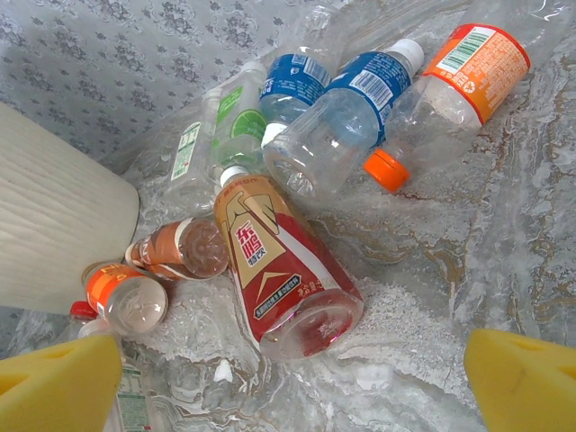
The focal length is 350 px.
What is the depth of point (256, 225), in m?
0.248
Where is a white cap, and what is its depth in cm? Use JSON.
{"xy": [230, 171], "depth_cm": 33.2}
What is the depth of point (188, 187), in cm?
35.5
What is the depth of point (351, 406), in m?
0.219
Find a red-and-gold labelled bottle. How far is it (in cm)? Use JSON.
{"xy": [301, 301], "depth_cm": 19.8}
